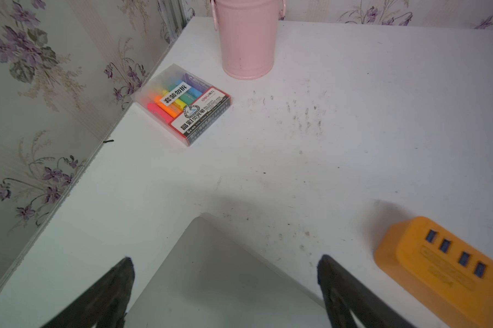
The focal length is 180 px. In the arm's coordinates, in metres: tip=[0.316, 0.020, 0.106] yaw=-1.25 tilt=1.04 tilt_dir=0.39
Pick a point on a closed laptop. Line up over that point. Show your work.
Closed laptop: at (217, 278)
Spot straight below the gripper: (240, 275)
Error right in the image ≈ -0.023 m
Error up in the image ≈ -0.003 m
Image right, in the arm's axes = (cos(yaw), sin(yaw)) = (cos(-1.25), sin(-1.25)) = (0.315, -0.949)
Image up, in the arm's axes = (-sin(yaw), cos(yaw)) = (0.949, 0.315)
Move = error right × image right + error up × image up = -0.023 × (0.315, -0.949) + (-0.003) × (0.949, 0.315) = (-0.010, 0.021) m
Goal = tip + move = (0.316, 0.020) + (-0.010, 0.021) = (0.306, 0.041) m
Distance to move = √((-0.010)² + 0.021²) = 0.023 m
Lined up before moving (within 0.02 m)? 0.023 ≥ 0.02, so no
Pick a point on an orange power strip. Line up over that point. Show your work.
Orange power strip: at (436, 270)
Spot straight below the gripper: (240, 275)
Error right in the image ≈ 0.151 m
Error up in the image ≈ 0.001 m
Image right, in the arm's axes = (cos(yaw), sin(yaw)) = (cos(-1.25), sin(-1.25)) = (0.315, -0.949)
Image up, in the arm's axes = (-sin(yaw), cos(yaw)) = (0.949, 0.315)
Move = error right × image right + error up × image up = 0.151 × (0.315, -0.949) + 0.001 × (0.949, 0.315) = (0.049, -0.143) m
Goal = tip + move = (0.316, 0.020) + (0.049, -0.143) = (0.365, -0.123) m
Distance to move = √(0.049² + (-0.143)²) = 0.151 m
Lined up before moving (within 0.02 m)? 0.151 ≥ 0.02, so no
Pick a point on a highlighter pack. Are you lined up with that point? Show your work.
Highlighter pack: at (186, 104)
Spot straight below the gripper: (240, 275)
Error right in the image ≈ -0.078 m
Error up in the image ≈ 0.220 m
Image right, in the arm's axes = (cos(yaw), sin(yaw)) = (cos(-1.25), sin(-1.25)) = (0.315, -0.949)
Image up, in the arm's axes = (-sin(yaw), cos(yaw)) = (0.949, 0.315)
Move = error right × image right + error up × image up = -0.078 × (0.315, -0.949) + 0.220 × (0.949, 0.315) = (0.184, 0.143) m
Goal = tip + move = (0.316, 0.020) + (0.184, 0.143) = (0.500, 0.163) m
Distance to move = √(0.184² + 0.143²) = 0.233 m
Lined up (within 0.02 m)? 0.233 ≥ 0.02, so no
